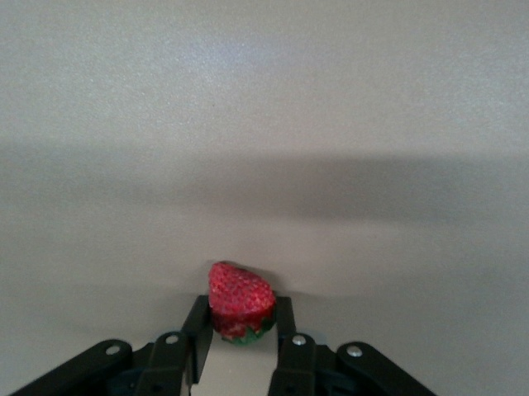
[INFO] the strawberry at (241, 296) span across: 2.9 centimeters
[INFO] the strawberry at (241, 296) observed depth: 14.0 centimeters
